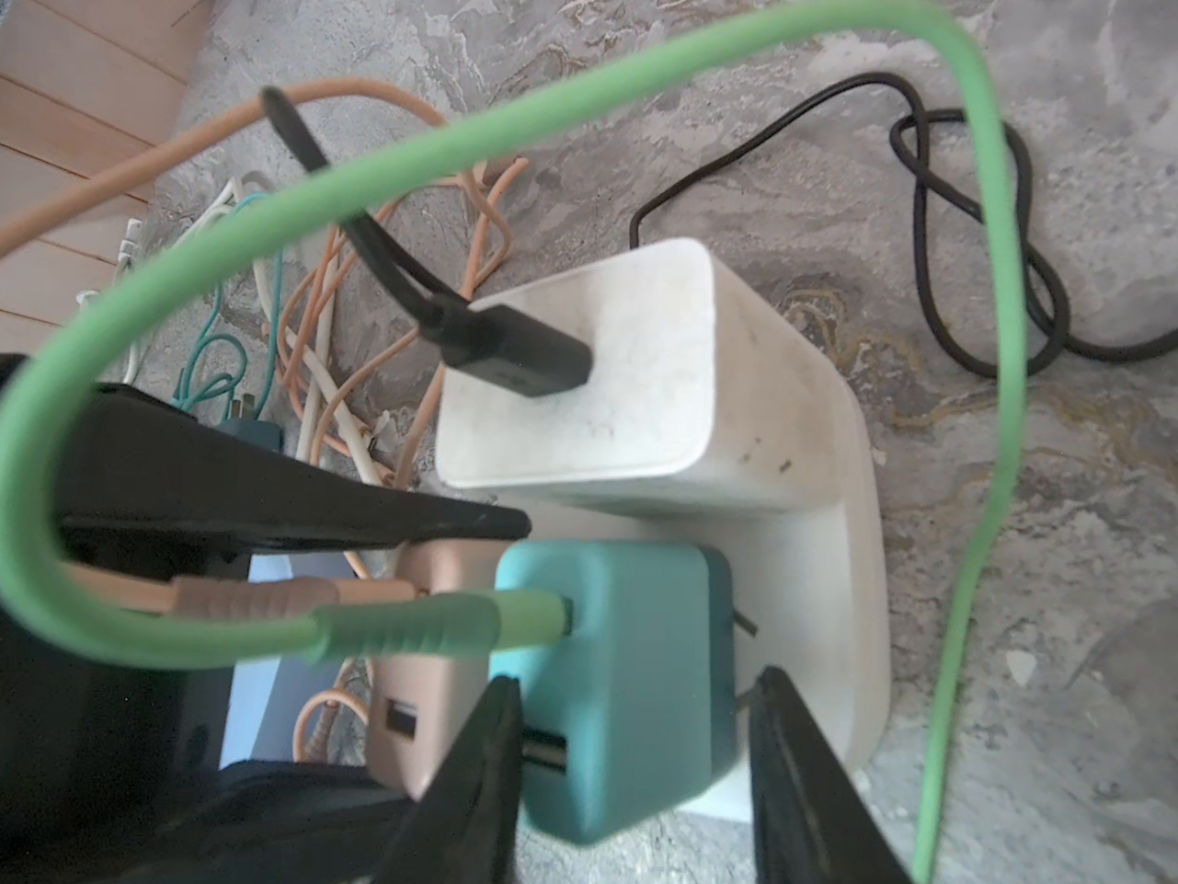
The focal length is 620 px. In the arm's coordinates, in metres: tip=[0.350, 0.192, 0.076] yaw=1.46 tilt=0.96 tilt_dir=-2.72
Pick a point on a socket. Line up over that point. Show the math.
Socket: pixel (856, 580)
Where the gripper would land: (614, 708)
Error right in the picture ≈ 0.026 m
Error up in the picture ≈ 0.016 m
Picture right, in the arm's axes = (cos(yaw), sin(yaw)) = (cos(1.46), sin(1.46)) = (0.111, 0.994)
Picture up, in the arm's axes = (-sin(yaw), cos(yaw)) = (-0.994, 0.111)
Move = error right × picture right + error up × picture up = 0.026 × (0.111, 0.994) + 0.016 × (-0.994, 0.111) = (-0.013, 0.028) m
Target = tip + move = (0.350, 0.192) + (-0.013, 0.028) = (0.337, 0.220) m
Distance to move = √((-0.013)² + 0.028²) = 0.031 m
Lined up before the move (within 0.02 m)? 0.031 ≥ 0.02, so no
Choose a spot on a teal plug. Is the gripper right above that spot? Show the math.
Teal plug: pixel (622, 734)
Where the gripper would land: (614, 708)
Error right in the picture ≈ 0.002 m
Error up in the picture ≈ -0.003 m
Picture right, in the arm's axes = (cos(yaw), sin(yaw)) = (cos(1.46), sin(1.46)) = (0.111, 0.994)
Picture up, in the arm's axes = (-sin(yaw), cos(yaw)) = (-0.994, 0.111)
Move = error right × picture right + error up × picture up = 0.002 × (0.111, 0.994) + (-0.003) × (-0.994, 0.111) = (0.003, 0.002) m
Target = tip + move = (0.350, 0.192) + (0.003, 0.002) = (0.353, 0.194) m
Distance to move = √(0.003² + 0.002²) = 0.004 m
Lined up (within 0.02 m)? 0.004 < 0.02, so yes
